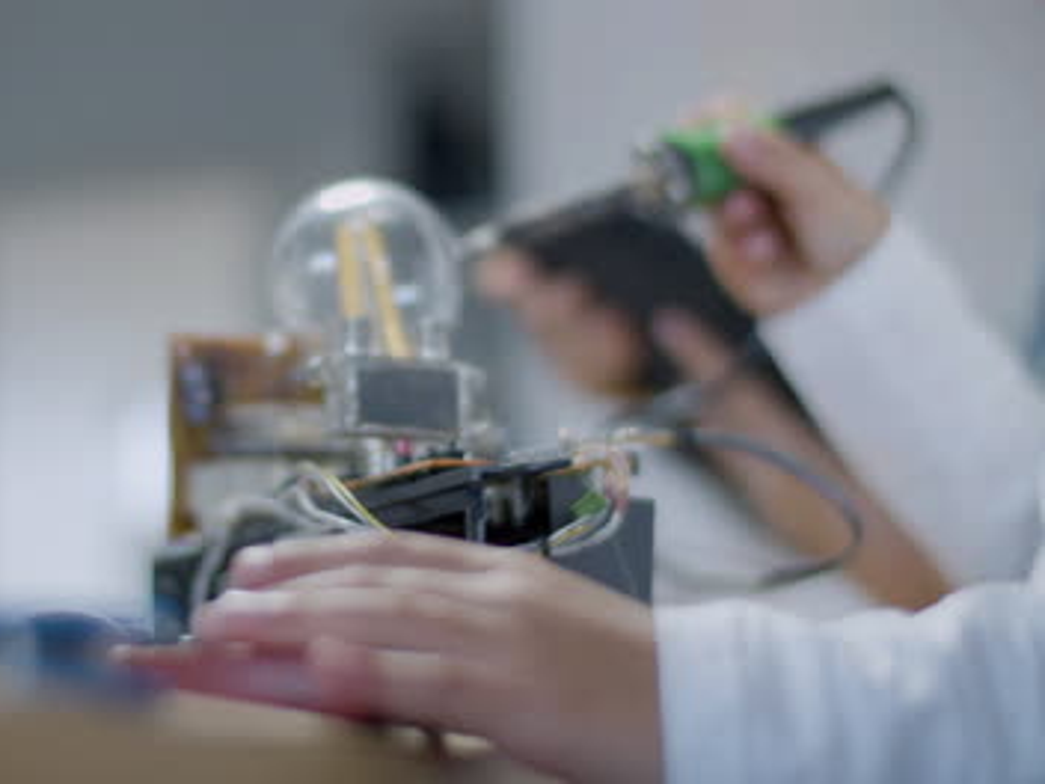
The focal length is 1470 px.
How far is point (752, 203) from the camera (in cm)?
47.3
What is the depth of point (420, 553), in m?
0.27
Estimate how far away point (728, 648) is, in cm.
26.5
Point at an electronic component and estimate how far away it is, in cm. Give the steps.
Location: (375, 417)
Edges: (179, 340), (648, 524)
Size in the image = √((648 − 179)² + (524 − 340)²) = 504 px
Real size ≈ 12.0 cm
Distance = focal length × real size / size in the image = 1470 × 12.0 / 504 = 35.0 cm
